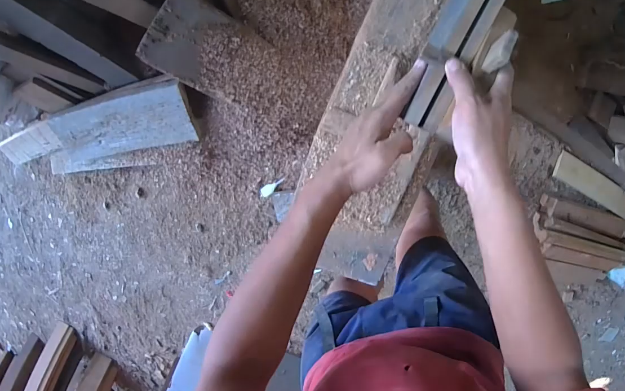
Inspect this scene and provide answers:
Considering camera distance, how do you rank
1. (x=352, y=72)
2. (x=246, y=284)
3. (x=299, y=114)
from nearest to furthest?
(x=246, y=284) → (x=352, y=72) → (x=299, y=114)

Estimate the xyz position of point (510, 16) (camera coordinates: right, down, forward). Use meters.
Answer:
(0.228, -0.229, 0.337)

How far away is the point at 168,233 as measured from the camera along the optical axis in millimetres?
1406

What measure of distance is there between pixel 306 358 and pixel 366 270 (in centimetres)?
20.5

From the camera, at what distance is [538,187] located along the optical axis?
45.66 inches

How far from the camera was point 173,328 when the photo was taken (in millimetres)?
1543

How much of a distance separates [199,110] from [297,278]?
36.62 inches

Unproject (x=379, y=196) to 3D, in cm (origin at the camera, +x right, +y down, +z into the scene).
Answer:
(11.2, 0.2, 57.8)

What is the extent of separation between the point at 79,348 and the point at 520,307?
95.46 inches

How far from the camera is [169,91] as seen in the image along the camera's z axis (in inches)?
39.51

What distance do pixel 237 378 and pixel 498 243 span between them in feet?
0.96

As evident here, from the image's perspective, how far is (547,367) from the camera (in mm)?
264

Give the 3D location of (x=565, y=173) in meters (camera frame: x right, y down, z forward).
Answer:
(0.993, -0.107, 1.118)

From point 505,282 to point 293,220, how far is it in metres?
0.24

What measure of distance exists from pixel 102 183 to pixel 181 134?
1.814 feet

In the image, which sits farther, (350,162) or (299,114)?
(299,114)

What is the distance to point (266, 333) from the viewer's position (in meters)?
0.34

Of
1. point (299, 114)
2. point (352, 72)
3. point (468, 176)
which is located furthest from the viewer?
point (299, 114)

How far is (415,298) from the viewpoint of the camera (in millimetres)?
564

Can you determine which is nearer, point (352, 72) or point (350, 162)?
point (350, 162)

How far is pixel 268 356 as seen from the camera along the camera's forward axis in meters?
0.35

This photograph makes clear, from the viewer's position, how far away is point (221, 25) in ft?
2.96
